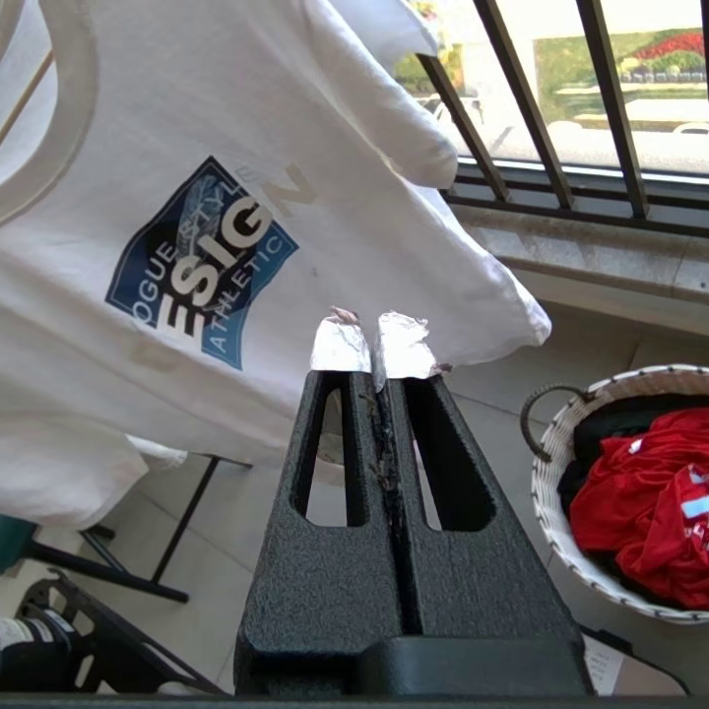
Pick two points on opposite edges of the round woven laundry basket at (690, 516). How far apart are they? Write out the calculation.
Physical span ≈ 35.4 cm
Opposite edges: (666, 366), (708, 622)
Apparent span = sqrt((708 - 666)^2 + (622 - 366)^2) = 259 px
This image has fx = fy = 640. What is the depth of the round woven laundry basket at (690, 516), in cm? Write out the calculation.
Depth = focal length * physical span / apparent span = 640 * 35.4 / 259 = 87.5 cm
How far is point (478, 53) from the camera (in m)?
1.006
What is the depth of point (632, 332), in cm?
129.2
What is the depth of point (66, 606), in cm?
65.0
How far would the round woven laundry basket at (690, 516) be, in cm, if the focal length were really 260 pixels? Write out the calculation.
Depth = focal length * physical span / apparent span = 260 * 35.4 / 259 = 35.5 cm
